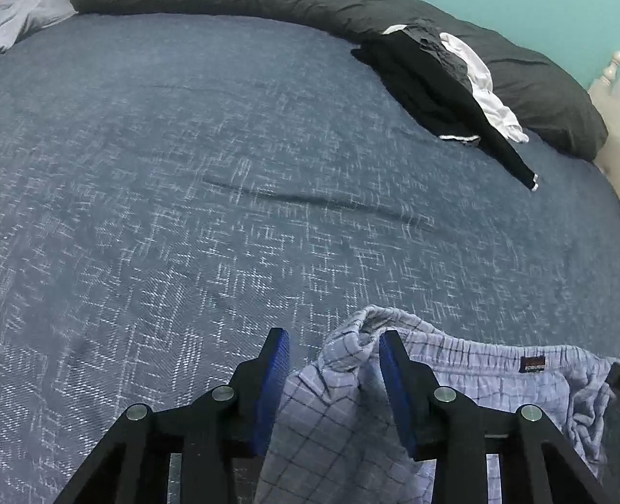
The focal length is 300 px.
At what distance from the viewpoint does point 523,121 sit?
0.654m

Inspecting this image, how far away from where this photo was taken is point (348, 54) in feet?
1.748

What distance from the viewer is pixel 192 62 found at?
337 millimetres

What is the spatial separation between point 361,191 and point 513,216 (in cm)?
23.8

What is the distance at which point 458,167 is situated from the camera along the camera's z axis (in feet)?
1.180

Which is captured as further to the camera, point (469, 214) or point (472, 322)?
point (469, 214)

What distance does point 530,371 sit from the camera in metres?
0.169

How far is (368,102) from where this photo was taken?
393mm

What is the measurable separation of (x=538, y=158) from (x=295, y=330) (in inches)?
29.60

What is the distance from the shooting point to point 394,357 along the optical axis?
0.313 ft

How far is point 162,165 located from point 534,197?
534 millimetres

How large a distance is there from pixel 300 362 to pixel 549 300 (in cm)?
28.5

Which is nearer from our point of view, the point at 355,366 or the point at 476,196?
the point at 355,366

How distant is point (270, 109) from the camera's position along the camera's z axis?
29.8 cm

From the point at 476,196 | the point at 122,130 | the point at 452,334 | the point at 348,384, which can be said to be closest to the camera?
the point at 348,384

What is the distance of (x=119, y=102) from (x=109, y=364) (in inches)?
10.67

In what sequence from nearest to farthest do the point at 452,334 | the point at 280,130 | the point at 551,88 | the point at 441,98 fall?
the point at 452,334, the point at 280,130, the point at 441,98, the point at 551,88

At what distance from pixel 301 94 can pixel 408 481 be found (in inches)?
15.64

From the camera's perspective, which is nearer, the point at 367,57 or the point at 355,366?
the point at 355,366

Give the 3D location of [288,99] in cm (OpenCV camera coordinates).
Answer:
(-2.8, -18.1, 32.4)

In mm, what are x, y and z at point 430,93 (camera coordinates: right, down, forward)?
(206, -281, 442)

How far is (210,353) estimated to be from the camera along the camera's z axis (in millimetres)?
142

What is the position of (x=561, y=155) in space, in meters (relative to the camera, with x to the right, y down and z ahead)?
(0.799, -0.320, 0.674)
